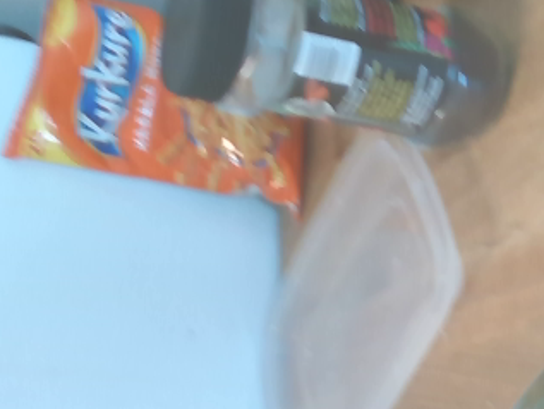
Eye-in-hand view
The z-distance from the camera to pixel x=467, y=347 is 19.6 inches.
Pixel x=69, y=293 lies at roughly 26.0 inches from the camera.
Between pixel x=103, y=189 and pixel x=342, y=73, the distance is 11.6 inches.
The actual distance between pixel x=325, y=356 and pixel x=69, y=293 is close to 6.7 inches.
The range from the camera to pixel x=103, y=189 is 27.5 inches.
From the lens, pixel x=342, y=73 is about 17.6 inches away.
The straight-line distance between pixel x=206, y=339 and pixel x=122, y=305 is 2.4 inches.
